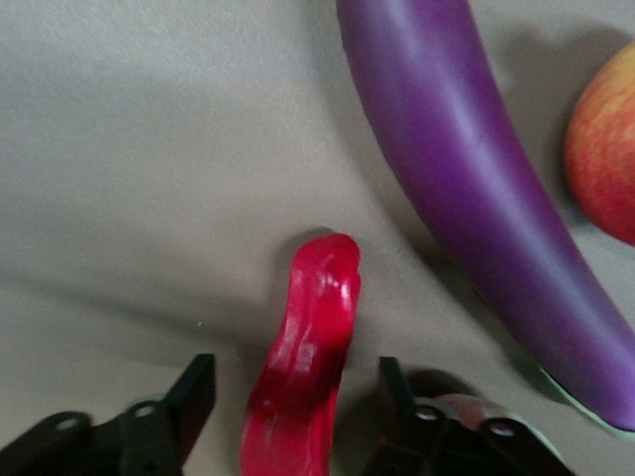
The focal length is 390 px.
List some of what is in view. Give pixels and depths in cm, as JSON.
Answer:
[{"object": "chili pepper", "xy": [303, 377], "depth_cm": 13.9}]

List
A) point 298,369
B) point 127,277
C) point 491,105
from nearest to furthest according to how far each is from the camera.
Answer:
point 491,105 → point 298,369 → point 127,277

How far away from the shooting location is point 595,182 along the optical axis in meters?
0.127

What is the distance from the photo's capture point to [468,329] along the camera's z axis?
0.173 m

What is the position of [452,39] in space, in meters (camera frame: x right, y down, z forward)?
(0.037, -0.058, 0.108)

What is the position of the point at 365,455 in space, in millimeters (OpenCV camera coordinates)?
(22, 107, 191)

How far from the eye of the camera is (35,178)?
0.148 m

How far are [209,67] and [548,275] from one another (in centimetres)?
14.1

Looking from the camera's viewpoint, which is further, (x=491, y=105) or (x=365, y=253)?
(x=365, y=253)

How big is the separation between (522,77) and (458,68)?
5.1cm

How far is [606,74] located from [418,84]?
64mm

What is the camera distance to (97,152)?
0.146m

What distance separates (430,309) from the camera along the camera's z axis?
170 mm

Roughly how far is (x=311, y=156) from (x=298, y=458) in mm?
115

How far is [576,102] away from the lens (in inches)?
5.80

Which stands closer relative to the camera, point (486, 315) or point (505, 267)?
point (505, 267)

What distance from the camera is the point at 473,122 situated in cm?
11.5

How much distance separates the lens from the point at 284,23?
136 millimetres
